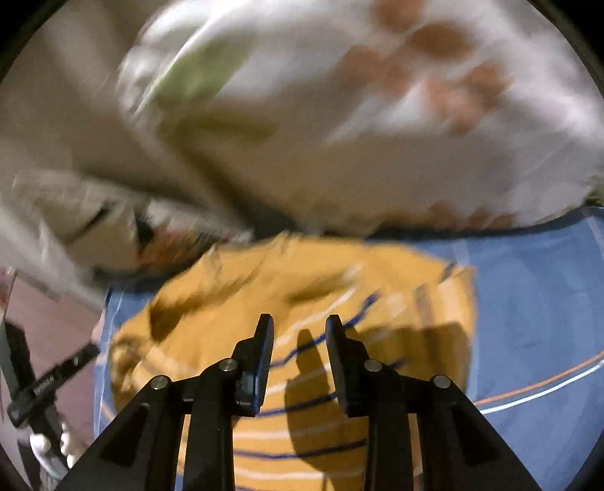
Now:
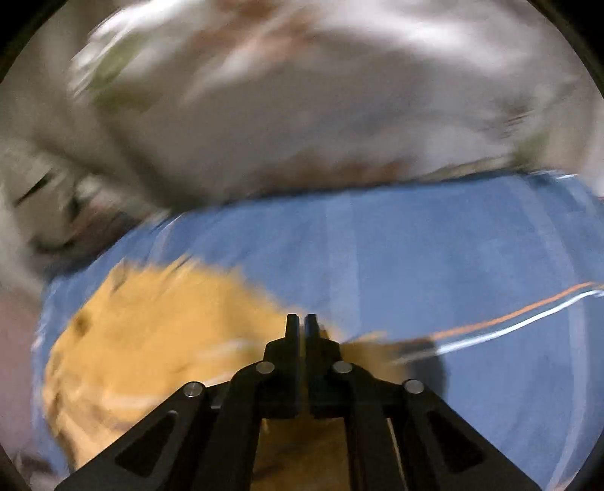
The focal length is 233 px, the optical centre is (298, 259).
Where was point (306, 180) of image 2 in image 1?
[437, 232]
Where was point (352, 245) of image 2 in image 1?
[469, 296]
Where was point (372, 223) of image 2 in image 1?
[485, 273]
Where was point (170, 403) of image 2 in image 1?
on the gripper
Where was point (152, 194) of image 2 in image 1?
[241, 215]
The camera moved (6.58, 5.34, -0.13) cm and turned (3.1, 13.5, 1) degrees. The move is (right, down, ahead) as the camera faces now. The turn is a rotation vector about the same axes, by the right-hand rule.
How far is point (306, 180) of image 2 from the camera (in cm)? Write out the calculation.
Same point in image 1: (437, 232)
Lens distortion: too large to triangulate
Estimated depth ≈ 19.2 cm
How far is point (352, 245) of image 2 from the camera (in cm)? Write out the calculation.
Same point in image 1: (469, 296)
Lens distortion: too large to triangulate
Estimated depth ≈ 19.6 cm
